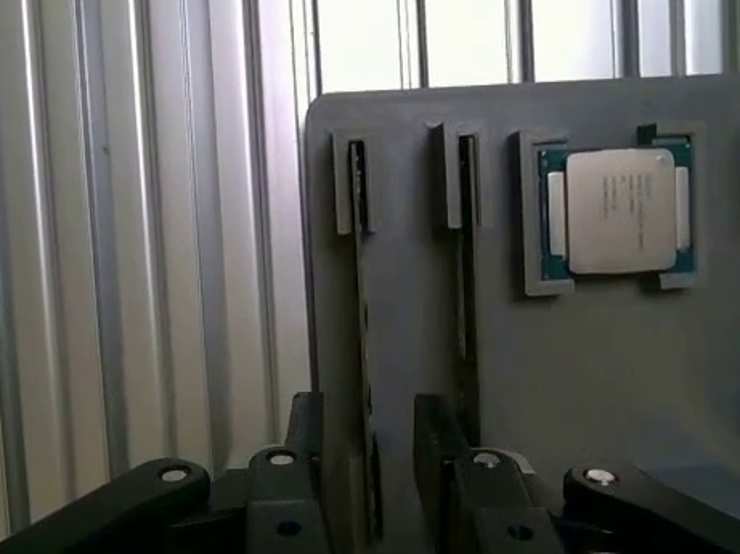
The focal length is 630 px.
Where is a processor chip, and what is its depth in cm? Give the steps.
Location: (620, 191)
Edge pixels: (622, 150), (622, 272)
Apparent span = 272 − 150 = 122 px
Physical span ≈ 4.2 cm
Depth = focal length × physical span ÷ apparent span = 630 × 4.2 ÷ 122 = 21.7 cm
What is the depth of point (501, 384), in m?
0.231
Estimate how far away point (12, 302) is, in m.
0.239
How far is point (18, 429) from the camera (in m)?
0.240
